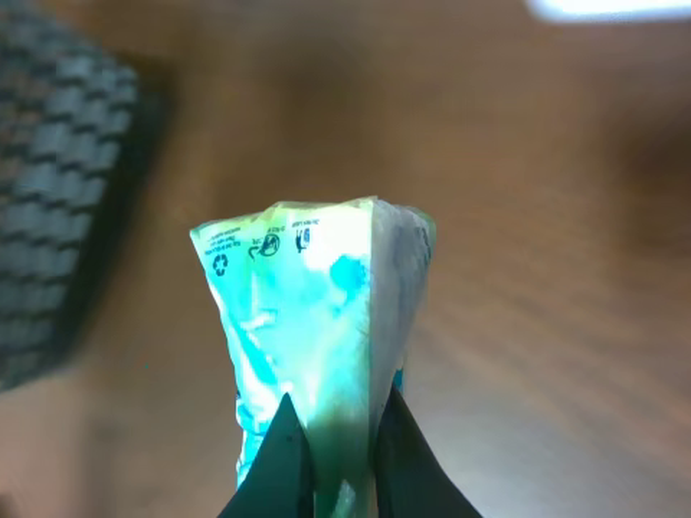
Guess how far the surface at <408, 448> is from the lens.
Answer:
Judging by eye, the surface at <408, 448> is 3 inches from the camera.
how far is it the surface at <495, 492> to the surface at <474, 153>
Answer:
The distance of the surface at <495, 492> from the surface at <474, 153> is about 7 inches.
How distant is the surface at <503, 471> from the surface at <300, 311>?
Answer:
The 3D distance between the surface at <300, 311> and the surface at <503, 471> comes to 8 inches.
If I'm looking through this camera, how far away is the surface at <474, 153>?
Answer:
The photo places the surface at <474, 153> at a depth of 11 inches.
